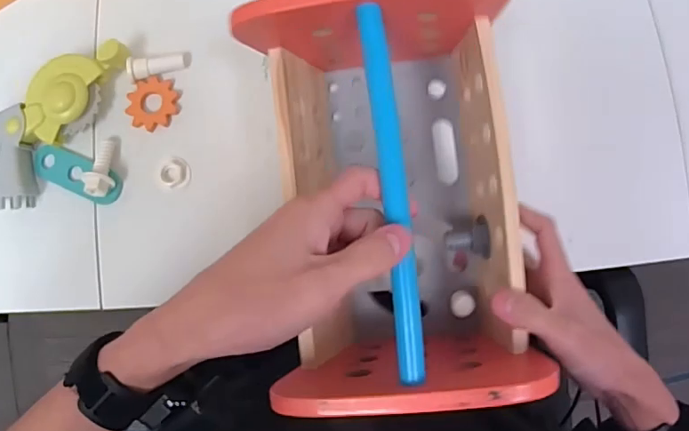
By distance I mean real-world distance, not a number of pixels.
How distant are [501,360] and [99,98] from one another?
421mm

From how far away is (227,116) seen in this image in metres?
0.499

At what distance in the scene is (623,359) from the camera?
1.101 ft

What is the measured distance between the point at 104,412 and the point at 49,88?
337mm

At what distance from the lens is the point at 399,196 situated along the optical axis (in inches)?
12.19

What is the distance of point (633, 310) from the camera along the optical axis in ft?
1.581

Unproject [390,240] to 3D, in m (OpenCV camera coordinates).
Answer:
(0.024, 0.013, 0.286)

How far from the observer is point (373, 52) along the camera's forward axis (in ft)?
1.007

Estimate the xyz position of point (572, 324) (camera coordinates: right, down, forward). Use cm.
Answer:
(15.1, 7.0, 33.3)

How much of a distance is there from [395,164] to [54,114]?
346mm

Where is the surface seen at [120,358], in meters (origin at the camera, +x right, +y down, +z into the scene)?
(-0.119, 0.076, 0.268)

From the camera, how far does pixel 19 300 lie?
481 mm

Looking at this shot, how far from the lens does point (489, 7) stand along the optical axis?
1.081 feet

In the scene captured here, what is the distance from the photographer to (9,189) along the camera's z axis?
0.459 metres

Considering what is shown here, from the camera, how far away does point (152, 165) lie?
0.491 m
